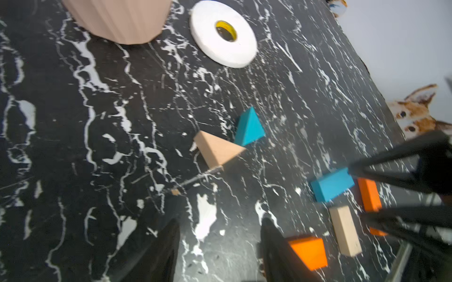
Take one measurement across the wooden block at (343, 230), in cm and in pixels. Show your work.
Physical span ≈ 3.2 cm
Endpoints: (335, 233), (355, 228)
Span in the image = √((355 - 335)² + (233 - 228)²) = 21 px
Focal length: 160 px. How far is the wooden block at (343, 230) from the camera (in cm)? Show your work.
Depth = focal length × physical span / span in the image = 160 × 3.2 / 21 = 24.4 cm
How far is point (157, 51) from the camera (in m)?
0.211
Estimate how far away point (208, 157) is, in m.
0.180
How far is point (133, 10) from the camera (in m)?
0.151
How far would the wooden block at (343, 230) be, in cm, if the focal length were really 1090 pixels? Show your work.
Depth = focal length × physical span / span in the image = 1090 × 3.2 / 21 = 166.1 cm
